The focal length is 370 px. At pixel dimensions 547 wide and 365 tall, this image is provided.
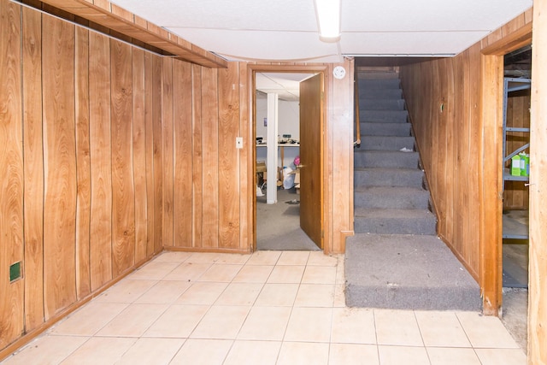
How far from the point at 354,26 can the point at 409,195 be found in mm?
2239

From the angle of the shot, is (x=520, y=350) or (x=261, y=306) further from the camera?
(x=261, y=306)

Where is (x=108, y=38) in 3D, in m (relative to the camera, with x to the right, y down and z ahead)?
(-1.29, -1.13, 2.88)

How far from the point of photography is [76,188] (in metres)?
2.56

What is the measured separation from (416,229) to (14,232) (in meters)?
3.33

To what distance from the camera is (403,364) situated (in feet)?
6.46

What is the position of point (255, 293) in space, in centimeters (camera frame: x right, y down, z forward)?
(-14, 87, 289)

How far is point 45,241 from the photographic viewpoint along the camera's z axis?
7.56 ft

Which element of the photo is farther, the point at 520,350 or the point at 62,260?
the point at 62,260

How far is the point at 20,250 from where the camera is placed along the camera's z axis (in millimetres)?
2111

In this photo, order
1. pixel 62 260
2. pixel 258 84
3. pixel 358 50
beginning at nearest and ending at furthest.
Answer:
pixel 62 260 < pixel 358 50 < pixel 258 84

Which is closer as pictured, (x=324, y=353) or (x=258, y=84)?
(x=324, y=353)

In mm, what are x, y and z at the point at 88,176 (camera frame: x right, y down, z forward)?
(-1345, -43, 2678)

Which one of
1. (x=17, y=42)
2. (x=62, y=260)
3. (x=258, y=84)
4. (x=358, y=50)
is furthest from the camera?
(x=258, y=84)

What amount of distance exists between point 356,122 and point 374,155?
0.53 meters

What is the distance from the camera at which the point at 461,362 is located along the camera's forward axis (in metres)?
1.98

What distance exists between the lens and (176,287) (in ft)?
9.90

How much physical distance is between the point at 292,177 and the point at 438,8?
6.03 m

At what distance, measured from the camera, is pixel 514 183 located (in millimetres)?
5711

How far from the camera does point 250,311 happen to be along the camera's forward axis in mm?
2592

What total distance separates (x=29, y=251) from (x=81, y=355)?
0.68 m

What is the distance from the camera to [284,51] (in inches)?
124

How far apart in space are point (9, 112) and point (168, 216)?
2.05 meters
